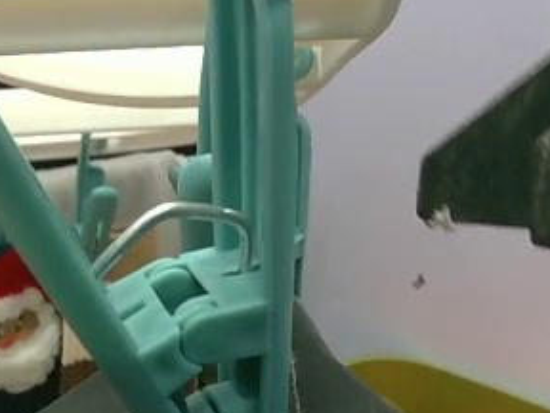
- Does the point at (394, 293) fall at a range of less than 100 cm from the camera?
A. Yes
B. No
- A
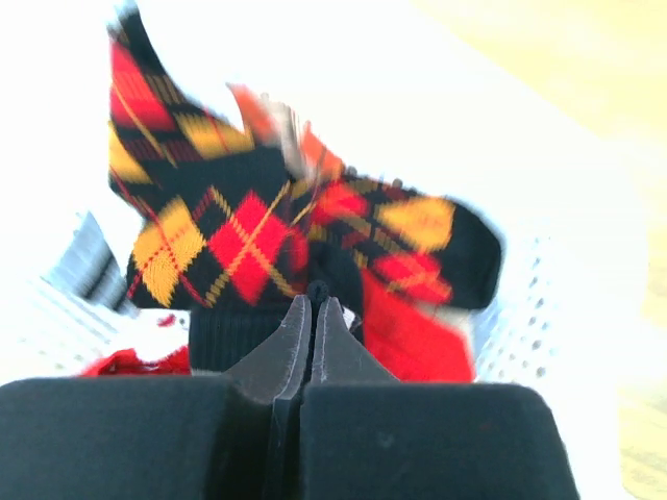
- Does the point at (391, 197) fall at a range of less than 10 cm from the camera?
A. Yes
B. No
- B
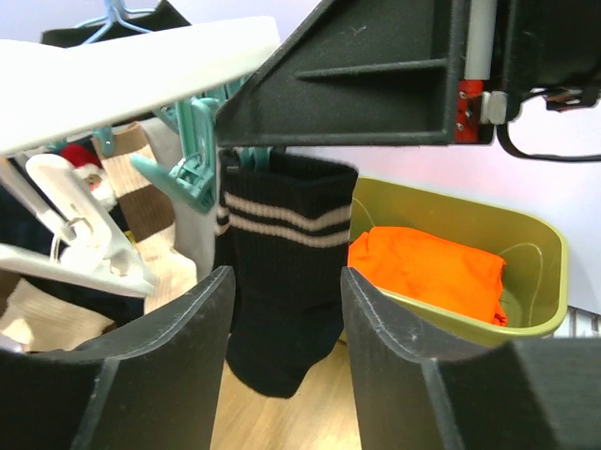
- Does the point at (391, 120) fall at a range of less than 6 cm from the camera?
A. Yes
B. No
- B
